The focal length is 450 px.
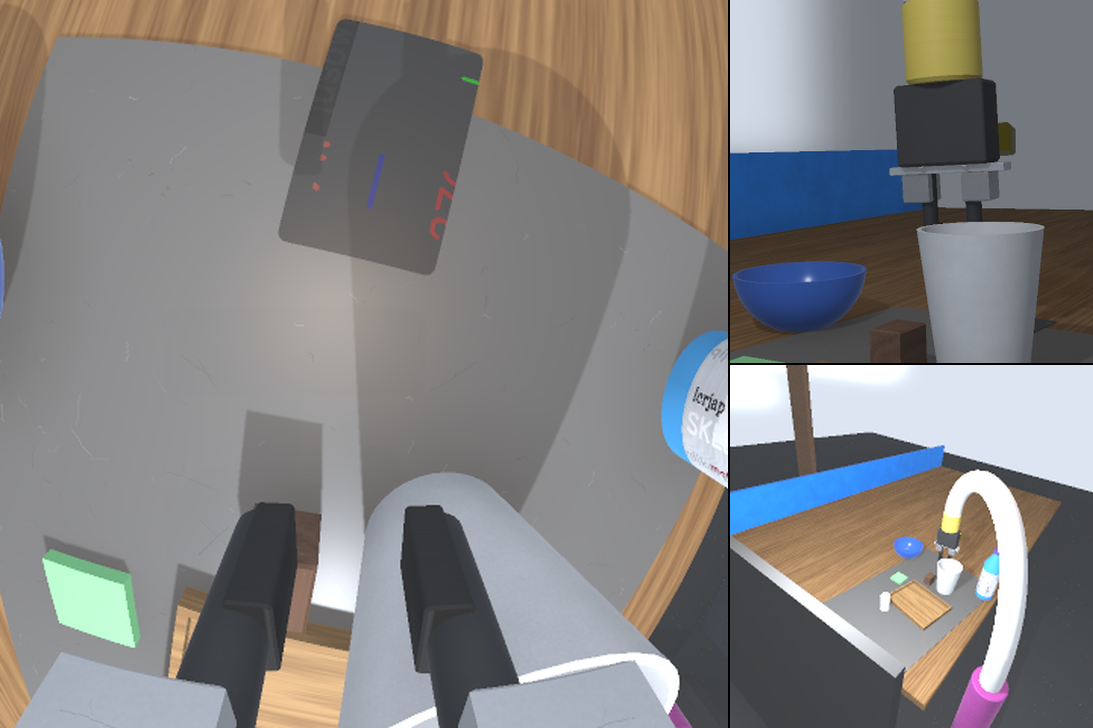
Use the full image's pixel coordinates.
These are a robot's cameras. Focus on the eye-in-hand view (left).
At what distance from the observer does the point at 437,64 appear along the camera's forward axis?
132mm

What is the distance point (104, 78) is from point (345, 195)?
0.352ft

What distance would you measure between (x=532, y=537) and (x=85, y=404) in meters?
0.166

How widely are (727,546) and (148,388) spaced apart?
156.9cm

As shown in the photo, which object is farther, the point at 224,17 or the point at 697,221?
the point at 697,221

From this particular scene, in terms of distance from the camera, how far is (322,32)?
5.11 inches

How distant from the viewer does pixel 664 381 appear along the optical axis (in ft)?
0.533

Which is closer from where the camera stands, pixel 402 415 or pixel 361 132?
pixel 361 132

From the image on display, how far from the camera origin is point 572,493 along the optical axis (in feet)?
0.561

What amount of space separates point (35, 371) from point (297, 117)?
142mm

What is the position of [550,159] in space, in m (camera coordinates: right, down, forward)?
(0.067, -0.074, 0.141)

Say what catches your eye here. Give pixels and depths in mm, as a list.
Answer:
- card (382,148): 138 mm
- cup (520,595): 83 mm
- tile (93,598): 164 mm

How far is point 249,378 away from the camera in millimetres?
154

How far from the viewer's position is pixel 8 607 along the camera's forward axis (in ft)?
0.577

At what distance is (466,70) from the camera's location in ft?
0.434

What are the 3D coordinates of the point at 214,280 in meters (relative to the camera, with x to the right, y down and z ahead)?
(-0.051, -0.029, 0.146)

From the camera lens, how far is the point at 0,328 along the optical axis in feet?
0.471
